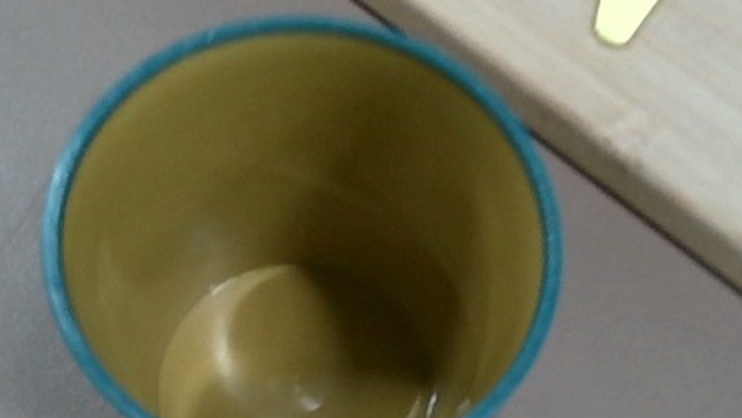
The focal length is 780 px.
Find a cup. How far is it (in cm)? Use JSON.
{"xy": [301, 239], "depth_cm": 20.3}
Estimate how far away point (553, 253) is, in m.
0.115
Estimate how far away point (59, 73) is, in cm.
25.1
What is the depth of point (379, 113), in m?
0.150
